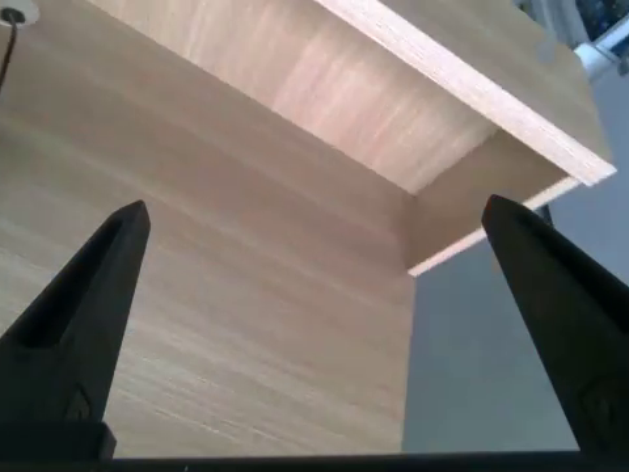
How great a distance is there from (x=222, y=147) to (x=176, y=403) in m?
0.30

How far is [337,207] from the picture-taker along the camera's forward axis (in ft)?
1.93

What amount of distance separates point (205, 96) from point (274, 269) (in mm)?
246

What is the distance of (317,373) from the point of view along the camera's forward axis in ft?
1.50

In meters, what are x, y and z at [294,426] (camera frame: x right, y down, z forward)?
(-0.020, 0.186, 0.414)

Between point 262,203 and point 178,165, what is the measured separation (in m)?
0.11

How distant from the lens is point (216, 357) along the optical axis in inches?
15.90

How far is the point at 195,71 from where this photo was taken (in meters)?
0.55

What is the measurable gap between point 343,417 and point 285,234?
8.45 inches

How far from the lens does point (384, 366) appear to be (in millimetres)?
506

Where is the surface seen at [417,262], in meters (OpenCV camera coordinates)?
(0.138, 0.036, 0.589)

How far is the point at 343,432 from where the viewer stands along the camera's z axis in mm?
441

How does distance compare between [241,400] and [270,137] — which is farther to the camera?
[270,137]

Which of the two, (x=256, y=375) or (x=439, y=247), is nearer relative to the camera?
(x=256, y=375)

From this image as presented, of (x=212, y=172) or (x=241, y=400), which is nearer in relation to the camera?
(x=241, y=400)

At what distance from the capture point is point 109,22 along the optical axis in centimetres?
51.0

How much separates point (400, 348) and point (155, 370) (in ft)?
0.96

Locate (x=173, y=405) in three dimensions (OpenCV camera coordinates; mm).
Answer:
(-124, 149, 364)

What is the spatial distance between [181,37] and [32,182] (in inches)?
10.24

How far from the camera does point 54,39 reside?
0.46 metres

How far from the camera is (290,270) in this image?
0.50m
